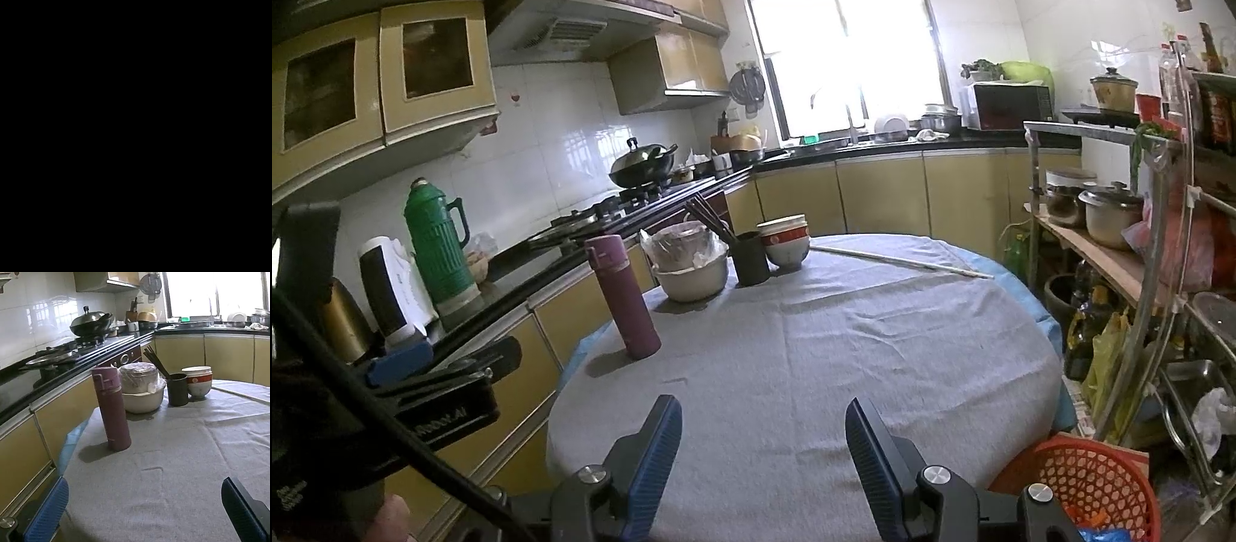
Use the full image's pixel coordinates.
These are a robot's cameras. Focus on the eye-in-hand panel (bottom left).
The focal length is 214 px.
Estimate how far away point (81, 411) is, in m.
0.861
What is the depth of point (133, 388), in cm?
69.1
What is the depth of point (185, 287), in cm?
194.2
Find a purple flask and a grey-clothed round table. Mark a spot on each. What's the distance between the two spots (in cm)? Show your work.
Purple flask: at (112, 408), depth ~ 51.3 cm
Grey-clothed round table: at (214, 460), depth ~ 47.9 cm
Difference across the image ~ 27.2 cm
Depth difference = 51.3 - 47.9 = 3.4 cm
Straight-line distance = sqrt(difference across the image**2 + depth difference**2) = sqrt(27.2**2 + 3.4**2) = 27.4 cm
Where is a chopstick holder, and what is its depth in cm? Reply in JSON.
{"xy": [178, 389], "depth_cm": 73.9}
